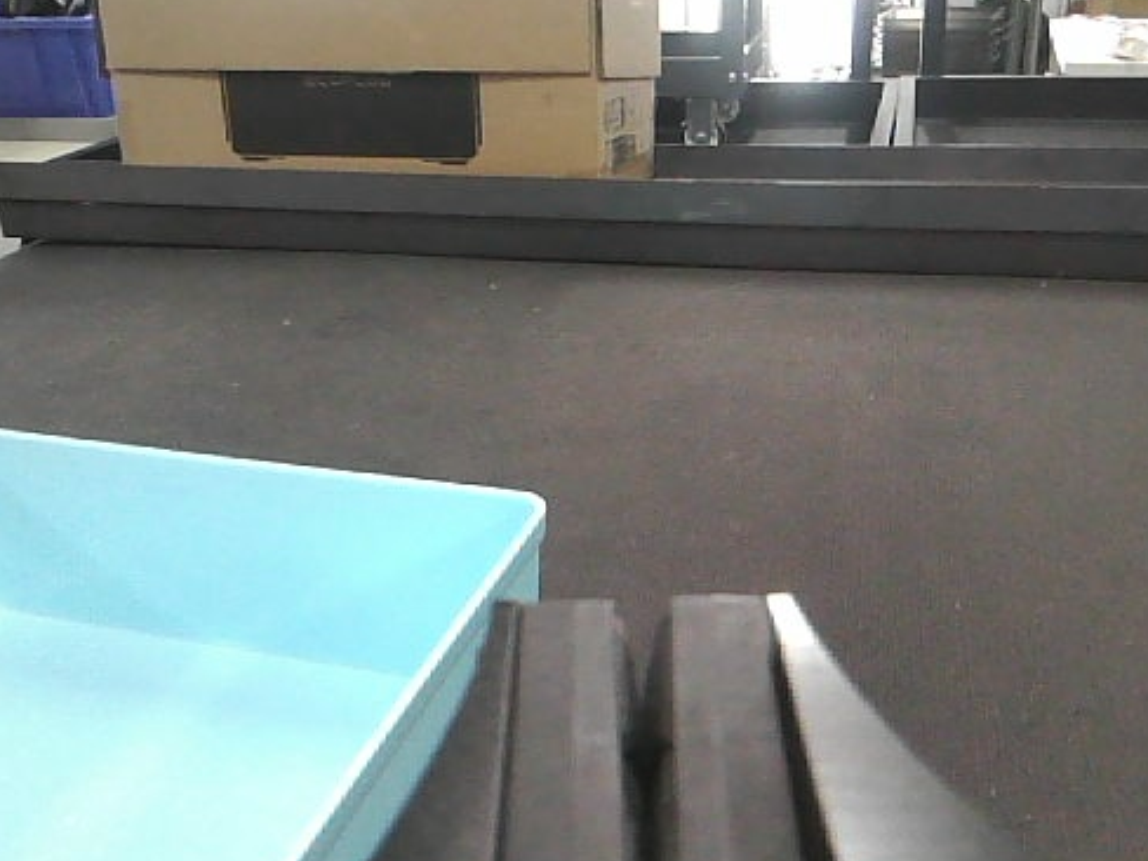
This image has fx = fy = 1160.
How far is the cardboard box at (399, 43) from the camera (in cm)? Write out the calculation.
Actual span ~ 52.5 cm
Edges: (107, 43), (659, 43)
Span in the image = 659 - 107 = 552 px
Depth = focal length * actual span / span in the image = 1160 * 52.5 / 552 = 110.3 cm
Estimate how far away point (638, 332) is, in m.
0.893
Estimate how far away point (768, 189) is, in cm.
98.3
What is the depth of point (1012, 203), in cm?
94.9
